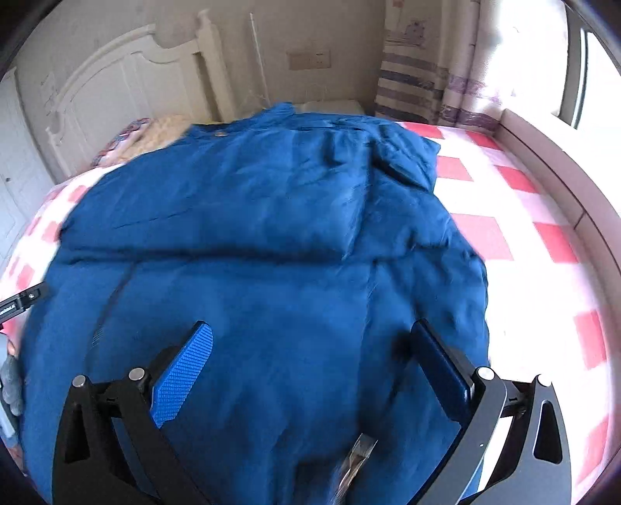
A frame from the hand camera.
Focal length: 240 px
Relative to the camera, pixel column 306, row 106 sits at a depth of 78cm.
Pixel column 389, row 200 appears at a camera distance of 15cm.
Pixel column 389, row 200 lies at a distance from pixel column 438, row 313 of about 8cm.
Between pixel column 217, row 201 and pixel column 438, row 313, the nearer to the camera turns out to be pixel column 438, row 313.
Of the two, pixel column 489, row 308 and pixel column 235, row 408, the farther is pixel column 489, row 308.
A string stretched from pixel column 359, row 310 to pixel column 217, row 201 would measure 11cm.
